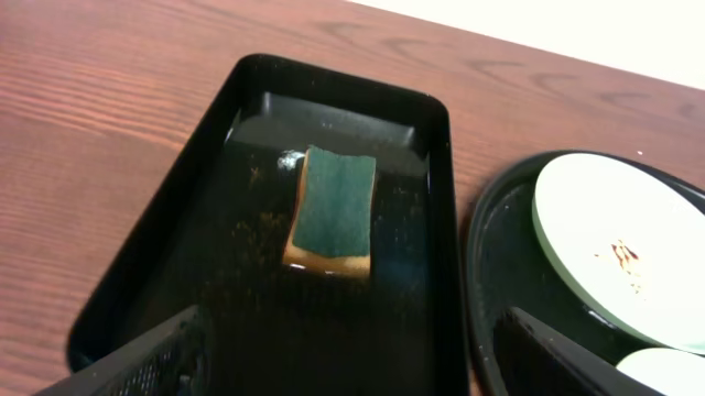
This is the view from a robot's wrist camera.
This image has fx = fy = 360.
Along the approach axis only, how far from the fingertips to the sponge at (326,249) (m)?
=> 0.110
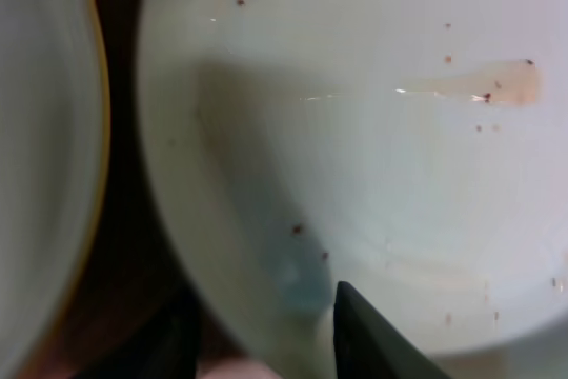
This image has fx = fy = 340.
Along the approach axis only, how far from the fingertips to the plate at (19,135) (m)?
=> 0.012
